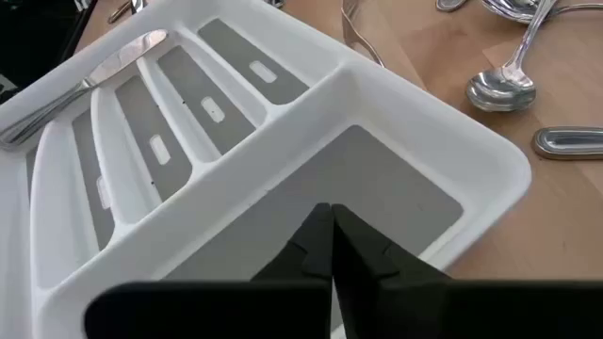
Q: what in-plane offset gets the end effector aligned with the blade at (138, 46) in the wrist cam view
Roughly is fine. Write numbers in words.
A: Left: eight inches, then up: three inches.
Q: In gripper-forward terms, how far away is the blade at (138, 46) from the tips? Roughly is fine. Write numbers in words.
A: Eleven inches.
Q: Where's the thin handle at (562, 142) relative to you, gripper frame, all three ways? Roughly is fine. Write numbers in words.
A: Right: six inches, then up: zero inches, then forward: three inches.
Q: Camera view: the knife at (24, 128) left or right of the gripper?
A: Left.
Q: Looking down the gripper's axis, how far ahead of the tips is the spoon handle at (537, 23)? Roughly is fine. Write numbers in words.
A: Six inches.
Q: how far do the fingers have to go forward to get to the knife at (24, 128)
Roughly is fine. Write numbers in words.
A: Nine inches.
Q: Could you tell me the side and height adjustment to line the gripper up with the spoon handle at (537, 23)? Roughly is fine. Write numbers in words.
A: Right: six inches, then up: three inches.
